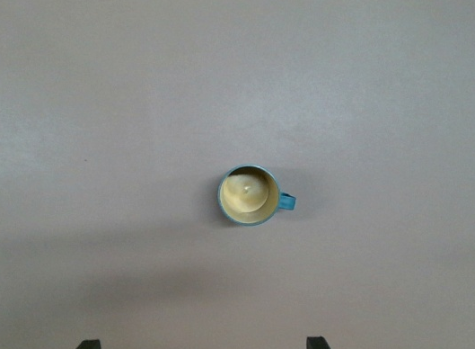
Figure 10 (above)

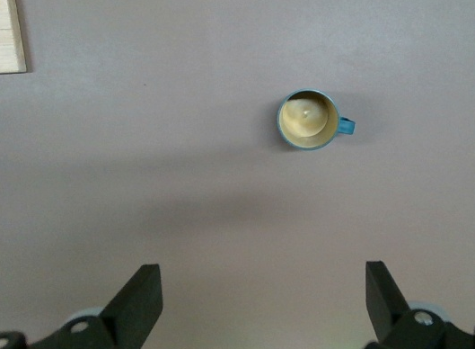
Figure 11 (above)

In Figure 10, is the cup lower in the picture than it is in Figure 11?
yes
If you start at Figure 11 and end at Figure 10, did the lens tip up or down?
up
